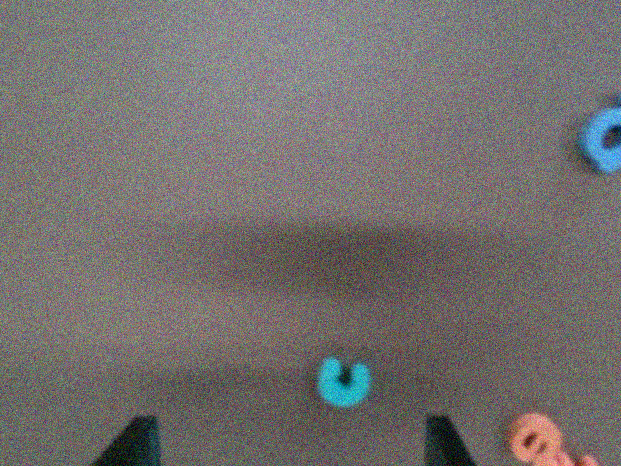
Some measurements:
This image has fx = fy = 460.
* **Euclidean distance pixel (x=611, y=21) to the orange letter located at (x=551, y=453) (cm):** 20.7
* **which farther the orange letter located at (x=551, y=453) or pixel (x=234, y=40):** orange letter located at (x=551, y=453)
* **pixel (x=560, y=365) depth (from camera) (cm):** 22.1
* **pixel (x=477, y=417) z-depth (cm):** 22.7
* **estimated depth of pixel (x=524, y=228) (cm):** 20.8
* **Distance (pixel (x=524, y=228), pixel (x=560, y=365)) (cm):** 7.5
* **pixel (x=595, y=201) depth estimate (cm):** 20.6
